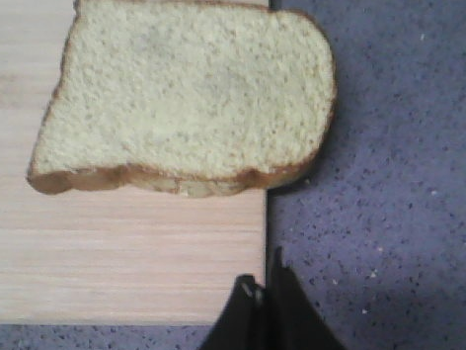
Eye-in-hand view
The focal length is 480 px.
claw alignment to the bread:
0.035 meters to the left and 0.023 meters up.
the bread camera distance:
0.240 meters.
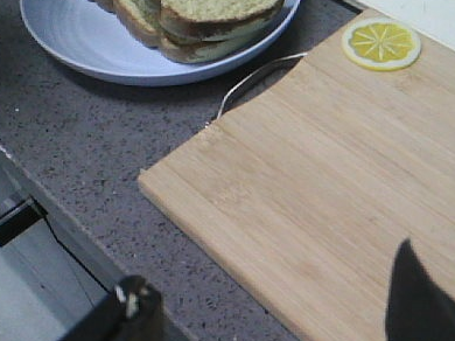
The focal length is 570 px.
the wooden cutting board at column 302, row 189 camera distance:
0.350 meters.
